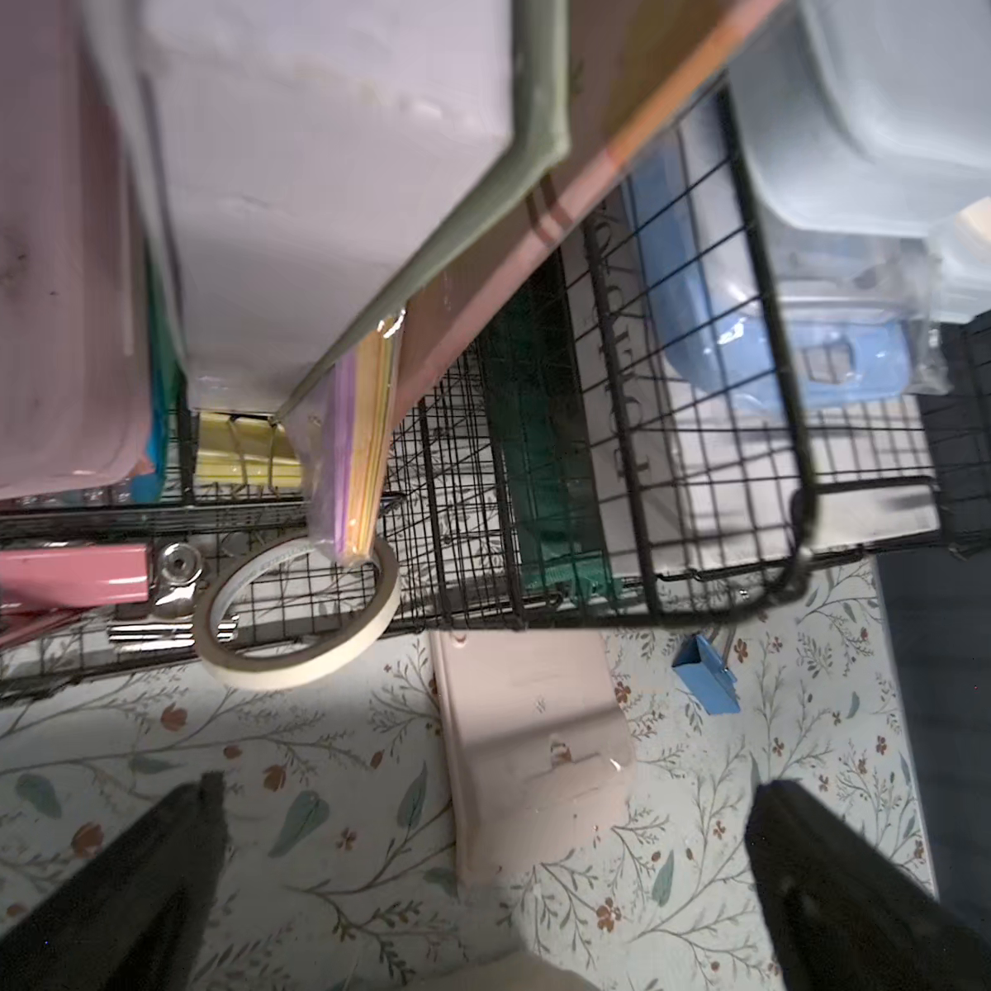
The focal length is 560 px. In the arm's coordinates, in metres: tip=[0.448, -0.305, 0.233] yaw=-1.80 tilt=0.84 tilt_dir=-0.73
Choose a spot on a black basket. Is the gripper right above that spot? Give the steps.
Black basket: pixel (525, 538)
Where the gripper would land: (275, 701)
Error right in the picture ~ 0.079 m
Error up in the picture ~ 0.067 m
Picture right, in the arm's axes = (cos(yaw), sin(yaw)) = (cos(-1.80), sin(-1.80)) = (-0.227, -0.974)
Picture up, in the arm's axes = (-sin(yaw), cos(yaw)) = (0.974, -0.227)
Move = error right * picture right + error up * picture up = 0.079 * (-0.227, -0.974) + 0.067 * (0.974, -0.227) = (0.047, -0.092) m
Target = tip + move = (0.448, -0.305) + (0.047, -0.092) = (0.495, -0.397) m
Distance to move = sqrt(0.047**2 + (-0.092)**2) = 0.103 m
Lined up (within 0.02 m)? 0.103 >= 0.02, so no
